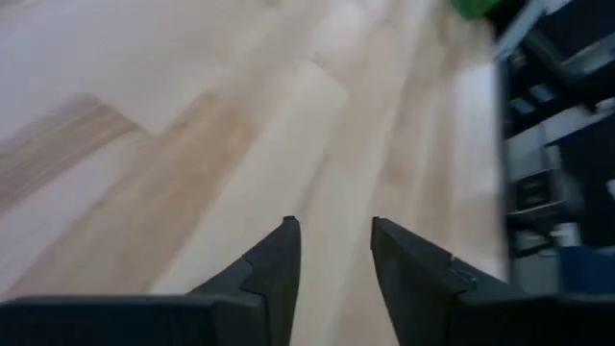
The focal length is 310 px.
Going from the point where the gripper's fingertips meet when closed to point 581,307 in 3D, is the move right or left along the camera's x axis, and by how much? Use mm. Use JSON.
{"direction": "right", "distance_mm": 20}

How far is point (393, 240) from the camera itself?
0.279 feet

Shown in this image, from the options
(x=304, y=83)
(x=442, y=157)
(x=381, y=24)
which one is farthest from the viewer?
(x=381, y=24)

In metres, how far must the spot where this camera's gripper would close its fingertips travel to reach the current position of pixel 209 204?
0.086

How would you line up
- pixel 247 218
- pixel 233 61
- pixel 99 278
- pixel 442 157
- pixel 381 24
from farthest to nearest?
pixel 381 24 → pixel 442 157 → pixel 233 61 → pixel 247 218 → pixel 99 278

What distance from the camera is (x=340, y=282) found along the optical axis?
0.609 feet

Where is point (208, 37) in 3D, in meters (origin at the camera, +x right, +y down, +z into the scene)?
(-0.072, -0.098, 0.218)

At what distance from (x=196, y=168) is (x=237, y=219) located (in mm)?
36

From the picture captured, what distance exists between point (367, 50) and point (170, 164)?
0.236 meters

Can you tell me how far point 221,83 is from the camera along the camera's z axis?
0.678 feet

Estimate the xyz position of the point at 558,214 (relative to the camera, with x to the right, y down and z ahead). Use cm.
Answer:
(21.0, 3.3, 26.0)

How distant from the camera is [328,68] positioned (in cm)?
27.2

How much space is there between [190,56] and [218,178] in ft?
0.292

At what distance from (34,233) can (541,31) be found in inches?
32.00

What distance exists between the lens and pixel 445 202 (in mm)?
270

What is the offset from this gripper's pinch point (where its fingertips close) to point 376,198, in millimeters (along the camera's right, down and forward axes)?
(39, -3, 120)

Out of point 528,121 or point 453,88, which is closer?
point 453,88

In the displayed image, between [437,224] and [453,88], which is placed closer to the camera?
[437,224]

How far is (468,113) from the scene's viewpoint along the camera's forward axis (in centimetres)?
36.9

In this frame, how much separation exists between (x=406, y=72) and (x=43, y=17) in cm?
30.3

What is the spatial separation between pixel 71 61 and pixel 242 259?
16.5 cm

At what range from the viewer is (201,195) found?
16.7 cm

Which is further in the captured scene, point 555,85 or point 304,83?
point 555,85

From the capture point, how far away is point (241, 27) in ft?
0.787

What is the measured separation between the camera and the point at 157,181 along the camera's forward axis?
159 millimetres

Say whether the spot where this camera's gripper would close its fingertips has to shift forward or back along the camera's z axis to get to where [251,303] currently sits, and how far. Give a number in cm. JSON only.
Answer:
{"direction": "back", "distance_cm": 6.1}

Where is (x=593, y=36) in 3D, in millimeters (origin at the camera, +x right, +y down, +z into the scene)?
(542, -268, 592)
